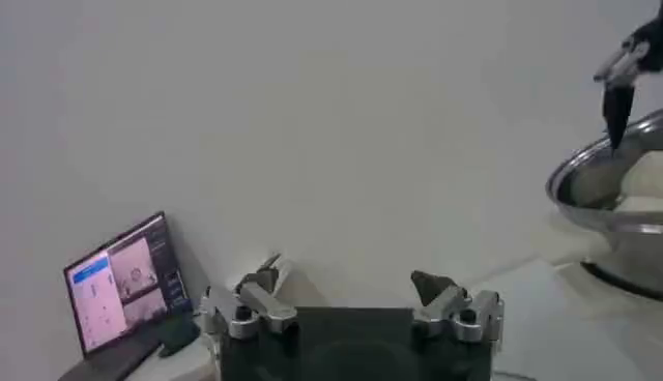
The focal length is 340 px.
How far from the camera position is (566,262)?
290mm

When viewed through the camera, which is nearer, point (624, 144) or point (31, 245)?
point (624, 144)

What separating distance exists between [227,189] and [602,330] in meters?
0.700

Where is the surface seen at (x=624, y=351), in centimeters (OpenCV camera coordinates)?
(34.5, 18.8, 39.8)

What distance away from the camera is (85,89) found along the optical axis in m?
0.806

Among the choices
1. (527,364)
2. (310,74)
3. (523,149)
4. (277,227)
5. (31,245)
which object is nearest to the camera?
(527,364)

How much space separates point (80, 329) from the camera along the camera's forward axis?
34.97 inches

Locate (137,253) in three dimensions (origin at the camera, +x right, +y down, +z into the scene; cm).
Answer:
(-47.0, 15.2, 83.3)

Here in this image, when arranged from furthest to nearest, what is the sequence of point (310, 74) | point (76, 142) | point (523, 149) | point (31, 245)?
1. point (31, 245)
2. point (76, 142)
3. point (310, 74)
4. point (523, 149)

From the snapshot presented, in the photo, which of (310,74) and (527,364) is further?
(310,74)

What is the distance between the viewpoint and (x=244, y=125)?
0.735m

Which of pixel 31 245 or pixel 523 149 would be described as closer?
pixel 523 149

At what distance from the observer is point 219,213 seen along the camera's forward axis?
0.794 metres

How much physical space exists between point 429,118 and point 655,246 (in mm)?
446

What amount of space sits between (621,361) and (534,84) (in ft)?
1.409

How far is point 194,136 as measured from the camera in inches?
30.22

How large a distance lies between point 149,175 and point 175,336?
1.312ft

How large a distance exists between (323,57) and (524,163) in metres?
0.426

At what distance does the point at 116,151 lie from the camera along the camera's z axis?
822 millimetres

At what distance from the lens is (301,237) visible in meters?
0.760

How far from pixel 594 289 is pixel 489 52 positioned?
1.434ft

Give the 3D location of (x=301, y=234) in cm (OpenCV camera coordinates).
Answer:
(-6.0, 9.7, 75.9)

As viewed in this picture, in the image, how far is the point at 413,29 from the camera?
2.011ft
